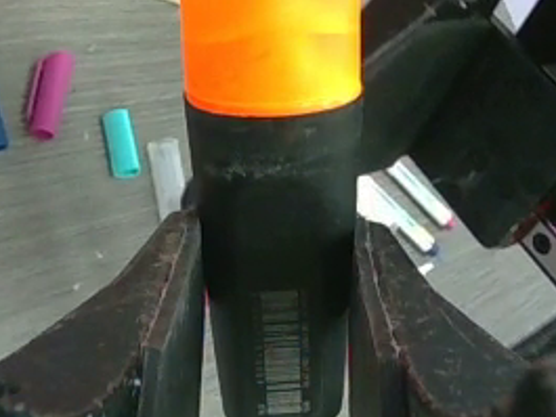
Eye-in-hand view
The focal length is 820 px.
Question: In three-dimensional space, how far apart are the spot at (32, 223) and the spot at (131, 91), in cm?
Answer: Approximately 9.1 centimeters.

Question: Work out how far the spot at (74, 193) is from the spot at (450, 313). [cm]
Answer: Approximately 28.1 centimeters.

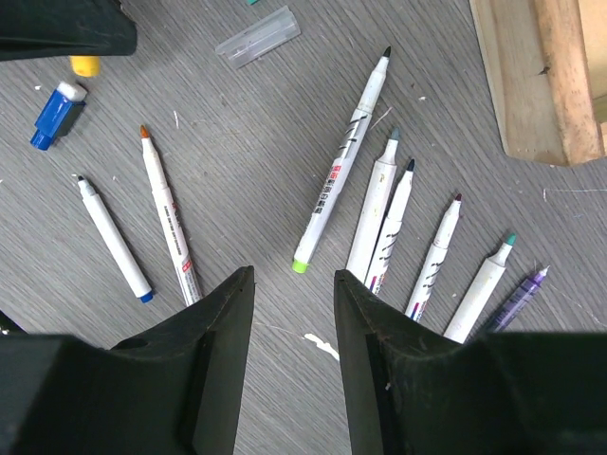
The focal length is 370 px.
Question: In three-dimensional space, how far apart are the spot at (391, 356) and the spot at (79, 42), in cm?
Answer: Approximately 16.3 centimeters.

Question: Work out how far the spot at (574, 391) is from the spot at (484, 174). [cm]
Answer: Approximately 21.0 centimeters.

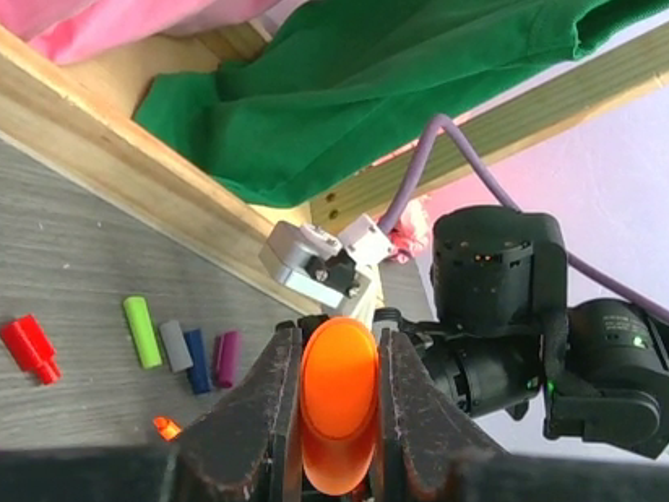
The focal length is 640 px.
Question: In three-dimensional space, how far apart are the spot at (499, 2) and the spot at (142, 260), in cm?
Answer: Approximately 28.0 centimeters.

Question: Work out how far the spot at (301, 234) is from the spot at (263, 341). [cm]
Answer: Approximately 20.1 centimeters.

